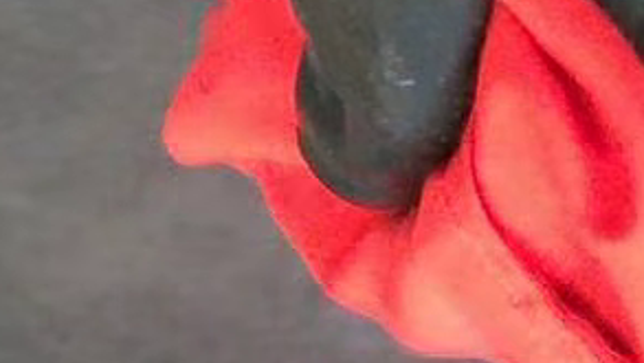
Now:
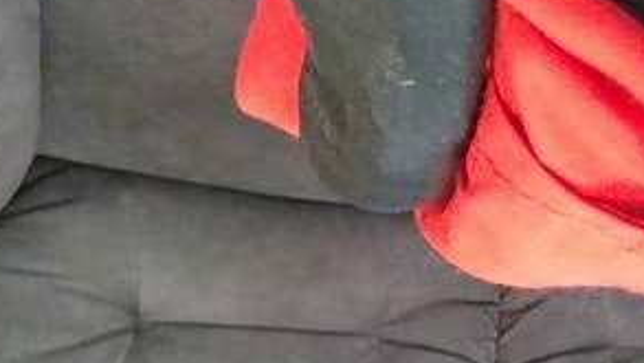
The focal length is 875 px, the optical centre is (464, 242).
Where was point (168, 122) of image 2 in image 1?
out of view
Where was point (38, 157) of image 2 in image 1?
out of view
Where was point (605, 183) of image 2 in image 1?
moved
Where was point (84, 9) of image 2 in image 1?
out of view
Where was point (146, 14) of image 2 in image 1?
out of view
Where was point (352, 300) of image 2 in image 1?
out of view
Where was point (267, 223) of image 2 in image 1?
out of view
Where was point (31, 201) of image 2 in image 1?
out of view
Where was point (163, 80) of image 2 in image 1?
out of view
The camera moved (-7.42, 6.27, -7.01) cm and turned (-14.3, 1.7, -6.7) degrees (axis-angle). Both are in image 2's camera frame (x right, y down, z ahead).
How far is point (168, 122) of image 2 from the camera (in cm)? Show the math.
Same point in image 1: out of view, so can't triangulate
Estimated depth ≈ 69.6 cm
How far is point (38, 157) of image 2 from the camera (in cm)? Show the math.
Same point in image 1: out of view, so can't triangulate
Estimated depth ≈ 74.5 cm
